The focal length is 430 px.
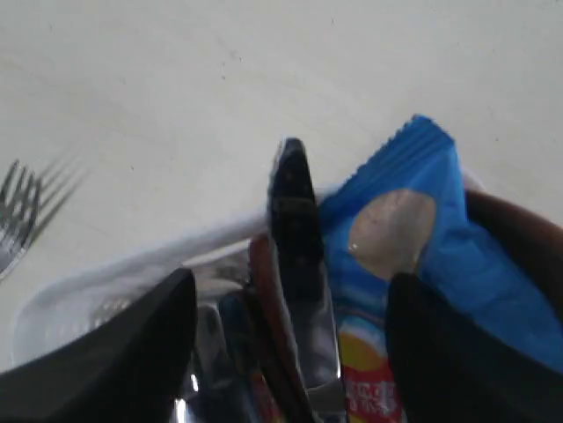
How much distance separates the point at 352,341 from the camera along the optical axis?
0.125 m

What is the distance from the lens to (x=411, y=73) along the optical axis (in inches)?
9.29

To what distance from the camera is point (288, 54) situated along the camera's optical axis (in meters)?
0.238

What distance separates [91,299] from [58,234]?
3.6 cm

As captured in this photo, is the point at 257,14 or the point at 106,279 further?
the point at 257,14

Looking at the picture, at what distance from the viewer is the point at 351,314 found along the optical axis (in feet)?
0.413

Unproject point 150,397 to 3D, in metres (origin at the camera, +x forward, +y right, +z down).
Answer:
(0.087, -0.026, 0.040)

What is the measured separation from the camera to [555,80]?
236 mm

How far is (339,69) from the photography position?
0.236 metres

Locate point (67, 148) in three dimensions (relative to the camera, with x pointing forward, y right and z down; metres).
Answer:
(0.226, -0.111, -0.023)

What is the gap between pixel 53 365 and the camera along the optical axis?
6.9 centimetres

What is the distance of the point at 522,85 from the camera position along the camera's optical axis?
23.5 centimetres

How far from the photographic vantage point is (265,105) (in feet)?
0.761

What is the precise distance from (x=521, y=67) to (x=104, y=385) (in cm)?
25.2

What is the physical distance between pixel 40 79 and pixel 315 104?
0.148 metres

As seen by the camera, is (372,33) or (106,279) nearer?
(106,279)

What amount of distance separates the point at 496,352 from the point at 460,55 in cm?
19.9

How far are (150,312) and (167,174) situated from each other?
142 mm

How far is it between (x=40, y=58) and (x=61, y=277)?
0.119 meters

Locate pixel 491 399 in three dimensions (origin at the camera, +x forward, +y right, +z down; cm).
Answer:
(6.5, 3.1, 3.0)
